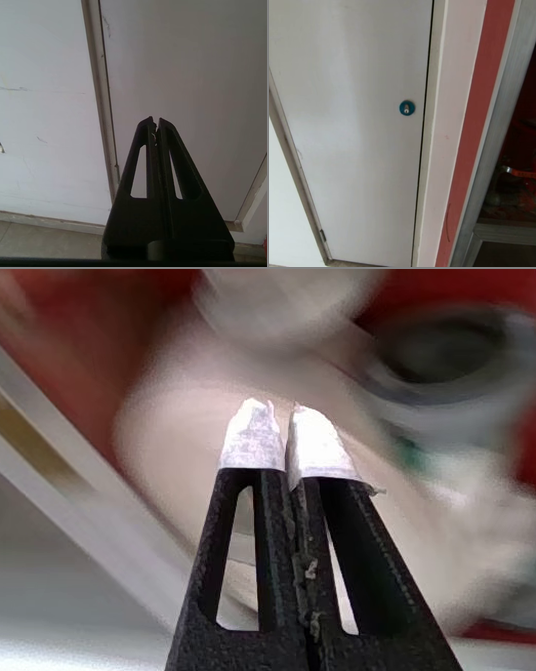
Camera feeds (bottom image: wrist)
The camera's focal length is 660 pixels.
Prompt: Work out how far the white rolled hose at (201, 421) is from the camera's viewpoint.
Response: It's about 15.9 inches away.

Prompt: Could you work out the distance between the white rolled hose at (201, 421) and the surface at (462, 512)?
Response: I get 7.0 inches.

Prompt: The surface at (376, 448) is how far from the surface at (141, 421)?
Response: About 5.7 inches.

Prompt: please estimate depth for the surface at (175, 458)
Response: Close to 17.2 inches.

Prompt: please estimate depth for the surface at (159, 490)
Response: Somewhere near 18.3 inches.

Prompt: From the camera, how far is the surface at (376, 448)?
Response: I'd say 15.5 inches.

